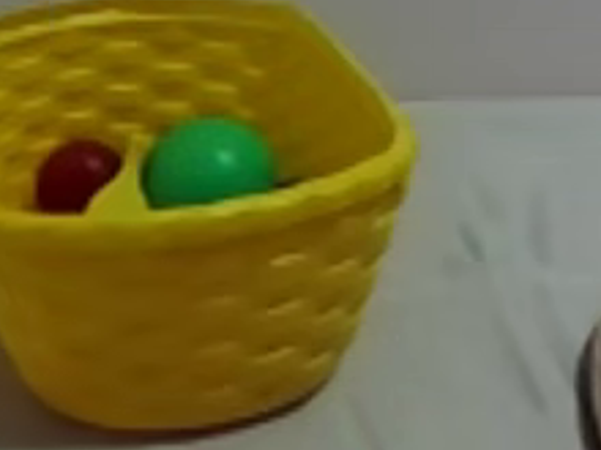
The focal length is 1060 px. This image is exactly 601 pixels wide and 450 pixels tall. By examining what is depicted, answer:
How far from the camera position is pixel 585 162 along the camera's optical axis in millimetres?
620

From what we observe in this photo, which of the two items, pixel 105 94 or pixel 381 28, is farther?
pixel 381 28

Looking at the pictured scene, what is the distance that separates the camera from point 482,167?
0.610 meters

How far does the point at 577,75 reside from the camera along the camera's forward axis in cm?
70.9

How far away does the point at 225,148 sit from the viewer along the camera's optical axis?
49.5 cm

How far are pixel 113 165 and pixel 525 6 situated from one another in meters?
0.316

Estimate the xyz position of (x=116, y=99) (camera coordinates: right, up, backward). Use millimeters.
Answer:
(-95, 66, -546)

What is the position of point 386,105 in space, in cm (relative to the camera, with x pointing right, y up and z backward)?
(3.4, 4.7, -41.0)

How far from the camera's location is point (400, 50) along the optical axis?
2.252 feet

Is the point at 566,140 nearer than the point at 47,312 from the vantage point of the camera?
No

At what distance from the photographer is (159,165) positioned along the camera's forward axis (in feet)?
1.625

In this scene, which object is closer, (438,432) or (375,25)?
(438,432)

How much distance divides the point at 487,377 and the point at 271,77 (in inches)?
7.22

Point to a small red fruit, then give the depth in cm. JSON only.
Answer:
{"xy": [75, 173], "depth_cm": 49.9}

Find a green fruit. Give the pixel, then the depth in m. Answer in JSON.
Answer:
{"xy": [208, 162], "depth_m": 0.490}

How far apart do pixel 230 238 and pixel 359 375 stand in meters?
0.121

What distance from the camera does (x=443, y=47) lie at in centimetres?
69.0

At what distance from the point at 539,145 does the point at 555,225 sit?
0.098 metres

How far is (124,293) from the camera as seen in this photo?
1.160 feet
